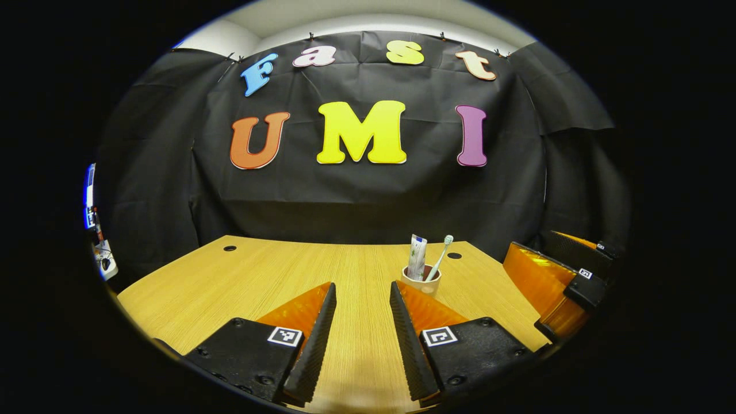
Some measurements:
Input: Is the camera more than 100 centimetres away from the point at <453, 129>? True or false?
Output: false
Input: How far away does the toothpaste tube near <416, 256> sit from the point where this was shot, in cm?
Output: about 27.5 centimetres
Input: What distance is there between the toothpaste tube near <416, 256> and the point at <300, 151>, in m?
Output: about 0.484 metres
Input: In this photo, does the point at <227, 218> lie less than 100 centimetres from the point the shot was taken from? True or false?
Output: true
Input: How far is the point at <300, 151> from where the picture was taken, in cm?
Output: about 52.9 centimetres
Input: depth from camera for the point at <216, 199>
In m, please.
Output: about 0.548 metres
